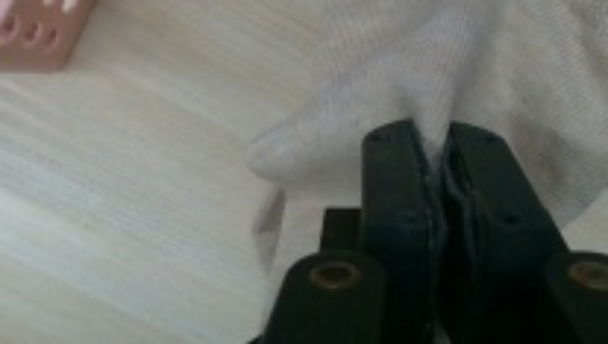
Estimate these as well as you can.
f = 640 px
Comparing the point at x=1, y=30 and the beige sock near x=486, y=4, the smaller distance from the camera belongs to the beige sock near x=486, y=4.
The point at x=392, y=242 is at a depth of 75 mm.
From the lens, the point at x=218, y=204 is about 251 mm away.
